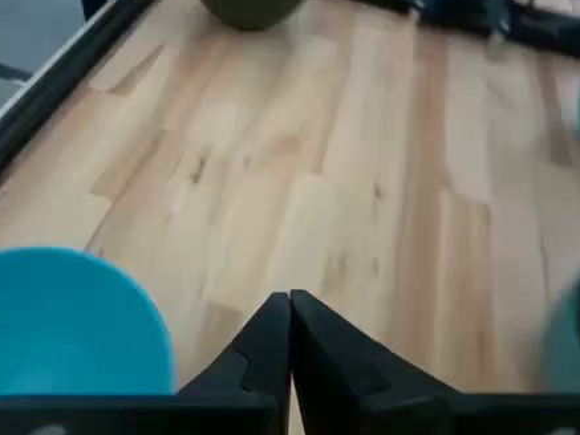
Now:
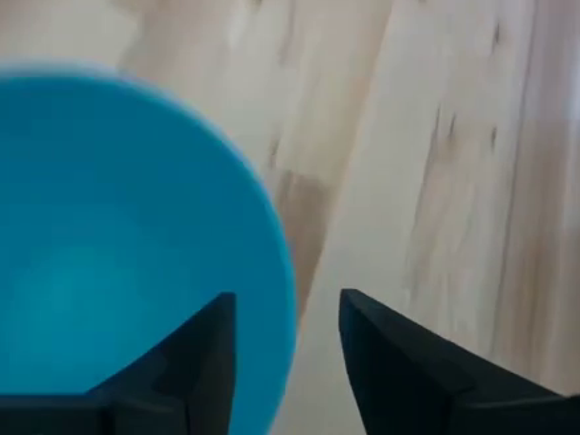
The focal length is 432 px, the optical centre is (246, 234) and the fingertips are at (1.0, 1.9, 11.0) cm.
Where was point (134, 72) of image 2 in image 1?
[100, 243]
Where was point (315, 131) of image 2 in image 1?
[232, 273]
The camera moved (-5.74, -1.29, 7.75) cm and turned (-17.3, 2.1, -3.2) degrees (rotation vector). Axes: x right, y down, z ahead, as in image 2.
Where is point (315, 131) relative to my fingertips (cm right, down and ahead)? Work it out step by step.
In image 1: (232, 273)
Lens distortion: small
Without the rotation = (232, 273) rotated by (17.3, -2.1, 3.2) degrees = (217, 140)
Disparity in x = 217 − 315 = -98 px
Pixels from centre = 217 − 246 = -29 px
Depth = (focal length × move right − pixels from centre × move ahead) / disparity = (432 × (-5.74) − (-29) × 7.75) / (-98) = (-2479.68 − (-224.75)) / (-98) = -2254.93 / (-98) = 23.0 cm
Right of the camera = (x − centre x) × depth / focal length = (315 − 246) × 23.0 / 432 = 3.7 cm
Down from the camera = (y − centre y) × depth / focal length = (131 − 234) × 23.0 / 432 = -5.5 cm
Offset = (right, down, depth) − fingertips = (3.7, -5.5, 23.0) − (1.0, 1.9, 11.0) = (2.7, -7.4, 12.0) cm
Would closing now pinch that exact spot? no
